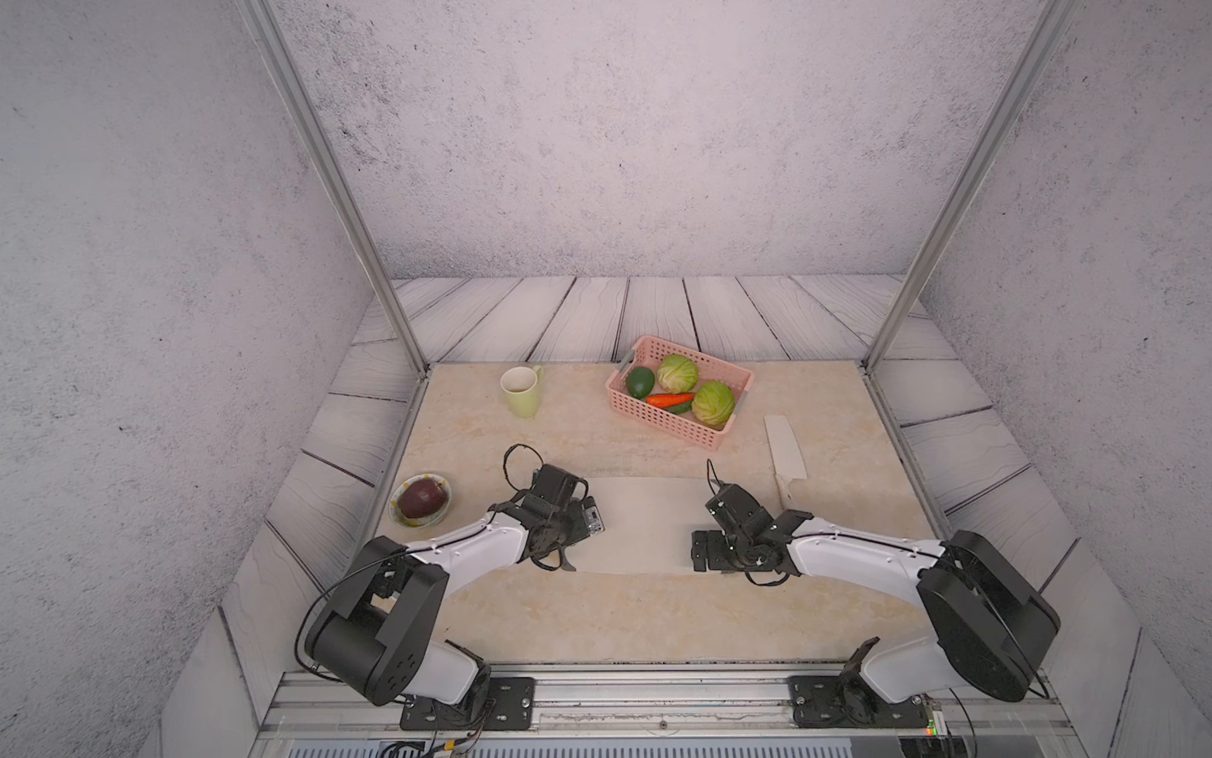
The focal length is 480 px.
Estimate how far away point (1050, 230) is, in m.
0.75
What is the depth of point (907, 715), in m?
0.73
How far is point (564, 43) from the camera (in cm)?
75.7
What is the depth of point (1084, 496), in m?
0.70
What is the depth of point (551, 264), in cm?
105.7
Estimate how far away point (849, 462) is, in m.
1.04
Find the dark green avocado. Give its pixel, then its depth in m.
(639, 383), 1.149 m
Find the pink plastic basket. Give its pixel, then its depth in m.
(646, 352), 1.216 m
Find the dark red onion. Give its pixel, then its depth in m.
(407, 499), 0.918 m
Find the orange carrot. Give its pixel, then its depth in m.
(659, 401), 1.116 m
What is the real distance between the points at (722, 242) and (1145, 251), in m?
0.63
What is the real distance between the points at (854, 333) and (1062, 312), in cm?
49.2
